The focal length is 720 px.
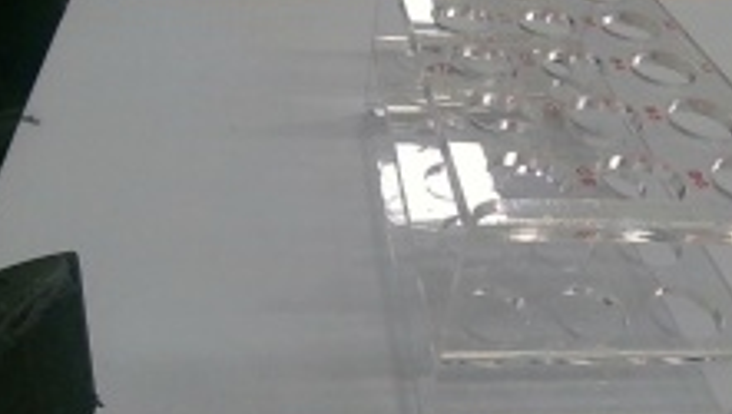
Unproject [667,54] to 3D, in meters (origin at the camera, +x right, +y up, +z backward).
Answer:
(0.079, 0.040, -0.196)

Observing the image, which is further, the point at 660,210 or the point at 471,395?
the point at 471,395

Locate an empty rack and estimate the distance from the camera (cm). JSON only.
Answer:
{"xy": [571, 207], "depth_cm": 14.1}

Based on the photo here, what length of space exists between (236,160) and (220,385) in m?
0.103

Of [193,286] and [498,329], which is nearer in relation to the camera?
[498,329]

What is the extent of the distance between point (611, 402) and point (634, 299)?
31mm

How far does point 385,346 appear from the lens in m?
0.200

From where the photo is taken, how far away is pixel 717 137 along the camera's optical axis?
0.166m

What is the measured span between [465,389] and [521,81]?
0.078 metres

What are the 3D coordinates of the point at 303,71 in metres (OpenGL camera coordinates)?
(-0.028, 0.058, -0.318)

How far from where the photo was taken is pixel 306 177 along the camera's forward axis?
0.259m

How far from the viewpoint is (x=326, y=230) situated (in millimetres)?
238

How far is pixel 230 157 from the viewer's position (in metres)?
0.265

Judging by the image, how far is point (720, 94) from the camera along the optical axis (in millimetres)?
181

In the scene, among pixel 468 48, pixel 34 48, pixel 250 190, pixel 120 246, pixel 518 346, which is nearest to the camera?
pixel 518 346

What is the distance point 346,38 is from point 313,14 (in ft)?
0.095

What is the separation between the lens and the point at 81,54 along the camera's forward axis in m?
0.316

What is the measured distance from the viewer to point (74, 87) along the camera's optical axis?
0.968 ft
